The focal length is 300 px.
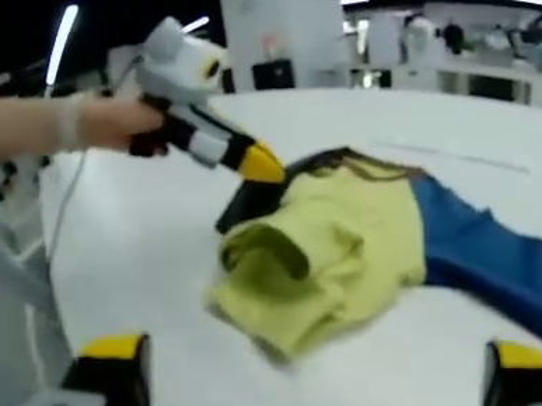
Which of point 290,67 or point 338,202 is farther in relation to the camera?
point 290,67

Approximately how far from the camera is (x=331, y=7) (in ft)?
9.023

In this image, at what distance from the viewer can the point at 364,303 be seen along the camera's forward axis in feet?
0.702

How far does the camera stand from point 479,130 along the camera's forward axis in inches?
20.16

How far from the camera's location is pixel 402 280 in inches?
8.82

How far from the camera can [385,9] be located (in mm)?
4578

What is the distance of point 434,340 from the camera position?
0.557 feet

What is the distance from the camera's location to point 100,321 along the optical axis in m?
0.253

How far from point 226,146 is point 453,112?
2.258ft

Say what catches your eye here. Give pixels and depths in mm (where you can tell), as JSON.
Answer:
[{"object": "white pillar", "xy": [285, 10], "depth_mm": 2432}, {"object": "garment", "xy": [327, 241]}]

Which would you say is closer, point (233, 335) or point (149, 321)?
point (233, 335)

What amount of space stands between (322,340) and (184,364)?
0.111m

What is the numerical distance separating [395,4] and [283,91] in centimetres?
511.7

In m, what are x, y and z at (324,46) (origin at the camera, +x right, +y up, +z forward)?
(0.524, 1.676, 2.789)

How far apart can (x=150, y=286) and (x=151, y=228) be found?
0.426 feet

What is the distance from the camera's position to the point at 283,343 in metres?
0.190

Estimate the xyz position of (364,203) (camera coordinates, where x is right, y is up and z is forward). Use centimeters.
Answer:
(11.3, -0.1, 34.2)

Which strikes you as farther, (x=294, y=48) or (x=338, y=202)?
(x=294, y=48)
